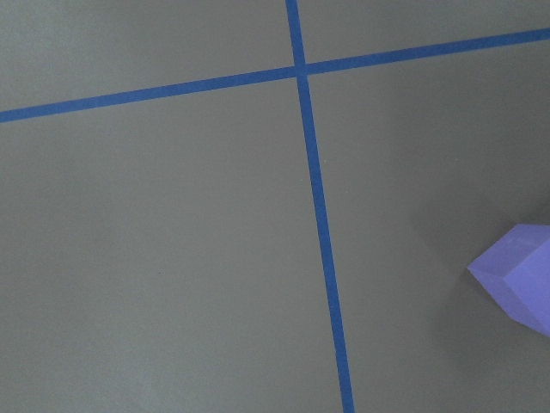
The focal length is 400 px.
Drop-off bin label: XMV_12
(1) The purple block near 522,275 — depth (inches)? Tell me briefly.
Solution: I'd say 11.7 inches.
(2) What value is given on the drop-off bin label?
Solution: The drop-off bin label gives the value XMV_12.
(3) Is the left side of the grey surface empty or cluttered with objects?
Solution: Empty of objects
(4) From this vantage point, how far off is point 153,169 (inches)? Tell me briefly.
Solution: It's about 14.4 inches away.
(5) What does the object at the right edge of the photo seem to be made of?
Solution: It seems to be made of smooth, matte plastic or foam.
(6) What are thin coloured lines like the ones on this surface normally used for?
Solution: They are normally used to mark out areas or positions on a surface.
